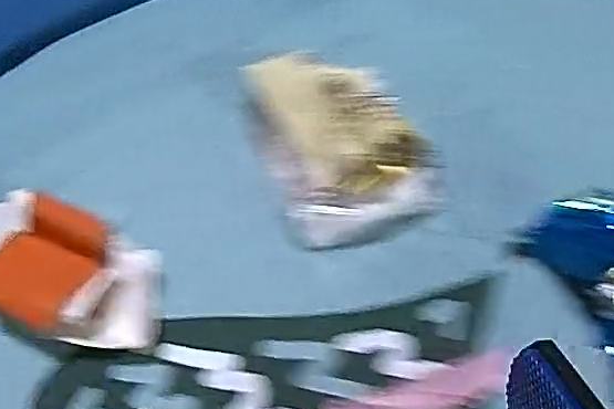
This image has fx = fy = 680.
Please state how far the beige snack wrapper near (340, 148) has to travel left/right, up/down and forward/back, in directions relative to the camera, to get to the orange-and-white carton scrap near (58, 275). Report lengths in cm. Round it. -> left: 9; down: 4; back: 3
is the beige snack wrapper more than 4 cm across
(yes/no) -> yes
